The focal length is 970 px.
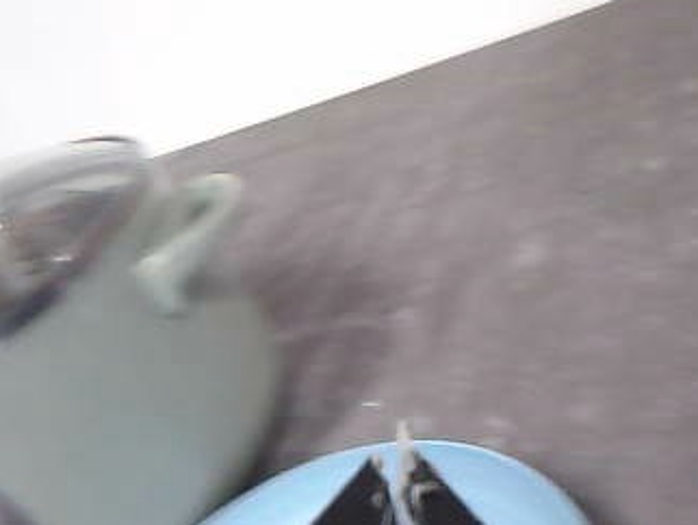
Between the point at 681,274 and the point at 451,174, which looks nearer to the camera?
the point at 681,274

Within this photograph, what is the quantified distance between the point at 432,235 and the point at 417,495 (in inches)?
18.30

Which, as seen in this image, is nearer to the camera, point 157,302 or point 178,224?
point 157,302

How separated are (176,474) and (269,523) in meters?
0.04

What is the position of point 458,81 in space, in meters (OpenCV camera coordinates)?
(0.087, -0.144, 0.776)

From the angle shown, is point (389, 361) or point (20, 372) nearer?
point (20, 372)

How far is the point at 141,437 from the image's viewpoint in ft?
1.26

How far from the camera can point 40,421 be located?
1.177ft

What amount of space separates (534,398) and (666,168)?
0.579ft

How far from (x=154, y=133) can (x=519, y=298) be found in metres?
0.57

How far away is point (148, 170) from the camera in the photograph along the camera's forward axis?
0.43 m

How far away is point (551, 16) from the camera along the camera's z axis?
0.78 metres

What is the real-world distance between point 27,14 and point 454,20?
391 mm

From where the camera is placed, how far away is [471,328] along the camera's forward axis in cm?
47.5

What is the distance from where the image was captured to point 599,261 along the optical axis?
0.47m

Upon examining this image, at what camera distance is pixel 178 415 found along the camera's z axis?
39.5cm

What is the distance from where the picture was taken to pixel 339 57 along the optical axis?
0.85 meters

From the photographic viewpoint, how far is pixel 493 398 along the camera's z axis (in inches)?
16.56

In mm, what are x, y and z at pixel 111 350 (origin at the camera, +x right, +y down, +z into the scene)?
(-90, 34, 376)

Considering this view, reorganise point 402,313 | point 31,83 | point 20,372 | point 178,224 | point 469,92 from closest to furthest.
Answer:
point 20,372, point 178,224, point 402,313, point 469,92, point 31,83

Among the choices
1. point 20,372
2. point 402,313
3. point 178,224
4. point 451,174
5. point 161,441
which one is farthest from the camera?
point 451,174

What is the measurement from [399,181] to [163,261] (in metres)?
0.30

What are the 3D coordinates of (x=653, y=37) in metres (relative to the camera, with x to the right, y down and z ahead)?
(0.209, -0.154, 0.668)
